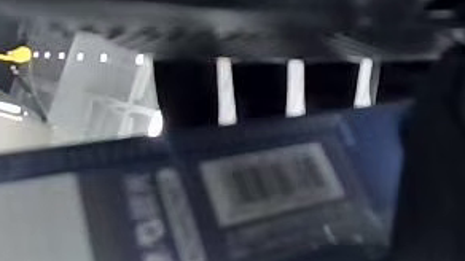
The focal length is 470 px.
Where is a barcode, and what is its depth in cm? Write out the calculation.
Pixel: (255, 185)
Edges: (211, 195), (332, 166)
Span in the image = sqrt((332 - 211)**2 + (195 - 166)**2) = 124 px
True span ~ 2.3 cm
Depth = focal length * true span / span in the image = 470 * 2.3 / 124 = 8.7 cm
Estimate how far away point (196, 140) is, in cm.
8.7
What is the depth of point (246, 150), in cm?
8.8
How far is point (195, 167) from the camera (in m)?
0.084
